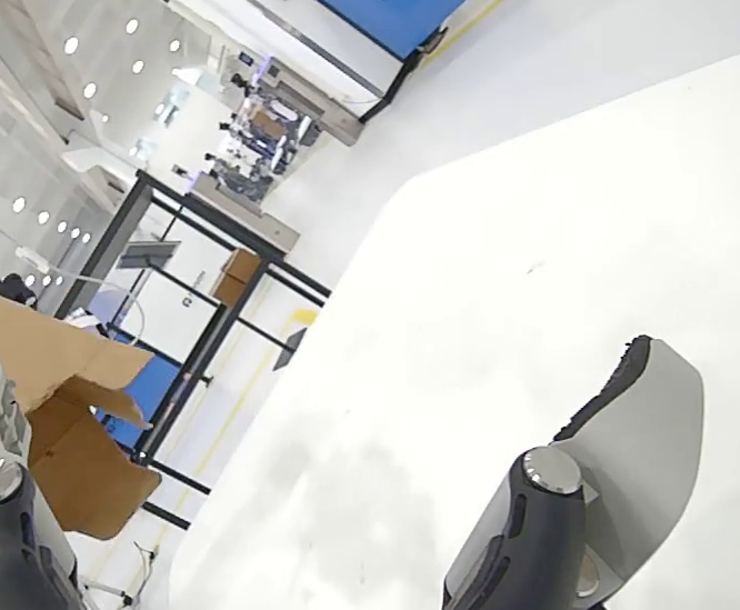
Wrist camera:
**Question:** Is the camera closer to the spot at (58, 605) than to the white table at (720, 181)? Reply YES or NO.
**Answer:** YES

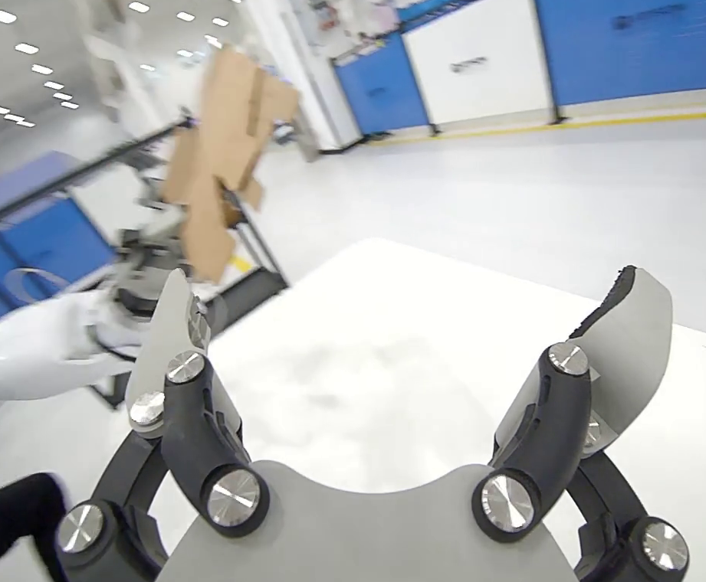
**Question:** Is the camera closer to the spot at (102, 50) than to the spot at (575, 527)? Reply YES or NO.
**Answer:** NO

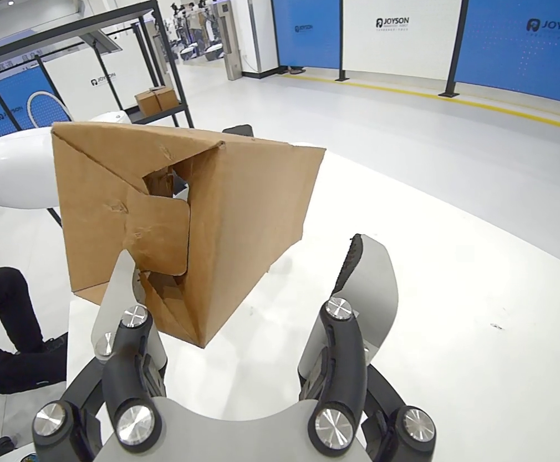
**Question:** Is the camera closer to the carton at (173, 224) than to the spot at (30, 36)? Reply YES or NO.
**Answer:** YES

